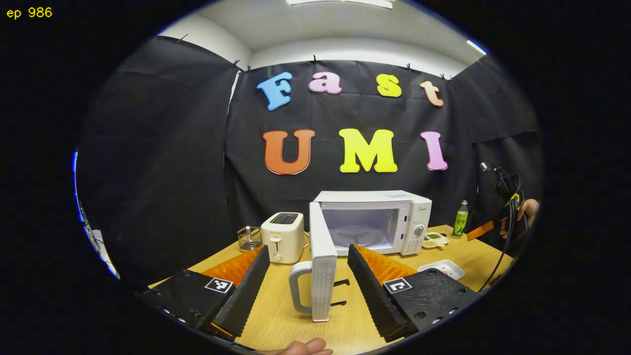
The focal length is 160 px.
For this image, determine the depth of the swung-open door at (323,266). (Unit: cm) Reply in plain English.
Judging by eye, the swung-open door at (323,266) is 15.0 centimetres from the camera.
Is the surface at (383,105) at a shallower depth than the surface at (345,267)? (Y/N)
N
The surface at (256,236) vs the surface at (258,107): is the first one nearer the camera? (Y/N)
Y
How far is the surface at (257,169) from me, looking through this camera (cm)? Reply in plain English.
The distance from the camera to the surface at (257,169) is 88.2 centimetres.
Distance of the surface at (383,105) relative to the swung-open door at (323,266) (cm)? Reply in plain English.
The distance of the swung-open door at (323,266) from the surface at (383,105) is about 106.6 centimetres.
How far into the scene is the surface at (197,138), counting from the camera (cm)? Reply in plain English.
The surface at (197,138) appears at a camera distance of 67.7 centimetres.
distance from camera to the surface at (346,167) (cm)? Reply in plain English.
Measured from the camera, the surface at (346,167) is 86.8 centimetres away.
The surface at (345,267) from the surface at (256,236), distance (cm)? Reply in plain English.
The vector from the surface at (345,267) to the surface at (256,236) has a length of 33.4 centimetres.
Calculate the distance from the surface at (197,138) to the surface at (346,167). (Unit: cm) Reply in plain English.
As the crow flies, the surface at (197,138) to the surface at (346,167) is 87.4 centimetres.
